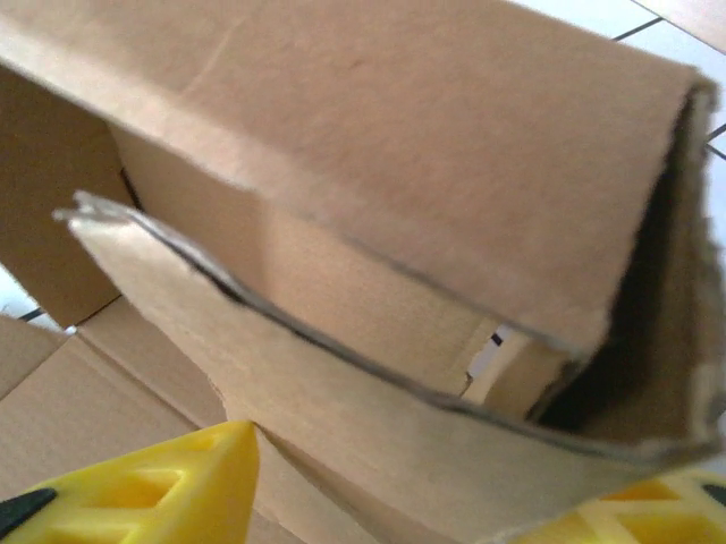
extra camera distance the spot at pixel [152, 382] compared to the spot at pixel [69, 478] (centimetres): 11
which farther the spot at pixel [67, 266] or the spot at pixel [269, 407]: spot at pixel [67, 266]
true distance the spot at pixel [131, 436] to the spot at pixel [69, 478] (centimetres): 11
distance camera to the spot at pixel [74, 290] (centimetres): 18
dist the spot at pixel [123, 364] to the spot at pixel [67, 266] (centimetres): 4
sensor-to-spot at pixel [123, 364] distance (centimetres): 18
